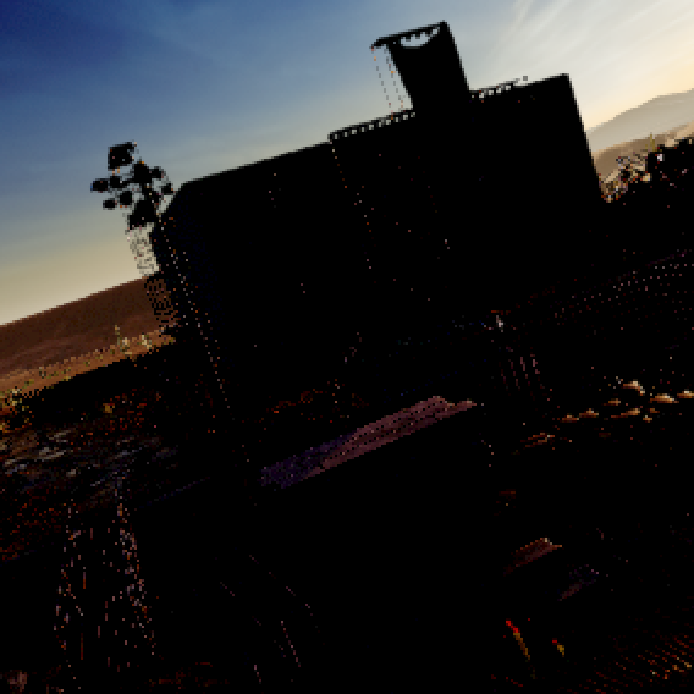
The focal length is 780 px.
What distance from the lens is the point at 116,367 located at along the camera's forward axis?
65.3 m

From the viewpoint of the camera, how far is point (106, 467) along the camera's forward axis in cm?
3683

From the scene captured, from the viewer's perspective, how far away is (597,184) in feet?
155

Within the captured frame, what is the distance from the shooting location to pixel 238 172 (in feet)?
134

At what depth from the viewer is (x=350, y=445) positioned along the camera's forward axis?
1467cm

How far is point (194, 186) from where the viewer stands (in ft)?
132
